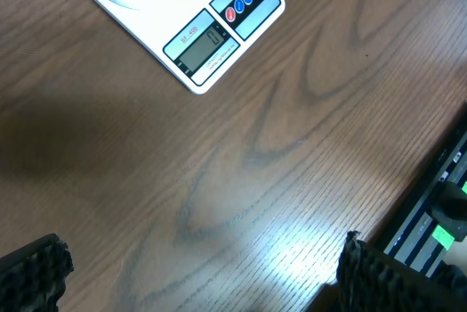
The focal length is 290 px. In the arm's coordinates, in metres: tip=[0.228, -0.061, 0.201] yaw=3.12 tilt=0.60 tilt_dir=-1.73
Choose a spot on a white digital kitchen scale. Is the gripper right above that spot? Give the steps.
White digital kitchen scale: at (197, 27)
Going straight down, the gripper lands at: (185, 211)
Gap right in the image ≈ 0.008 m
Gap up in the image ≈ 0.192 m
Image right, in the arm's axes = (cos(yaw), sin(yaw)) = (cos(3.12), sin(3.12)) = (-1.000, 0.022)
Image up, in the arm's axes = (-sin(yaw), cos(yaw)) = (-0.022, -1.000)
Move = gap right · image right + gap up · image up = 0.008 · (-1.000, 0.022) + 0.192 · (-0.022, -1.000) = (-0.012, -0.192) m
Goal = tip + move = (0.228, -0.061) + (-0.012, -0.192) = (0.216, -0.253) m
Distance to move = √((-0.012)² + (-0.192)²) = 0.192 m
Lined up (within 0.02 m)? 0.192 ≥ 0.02, so no
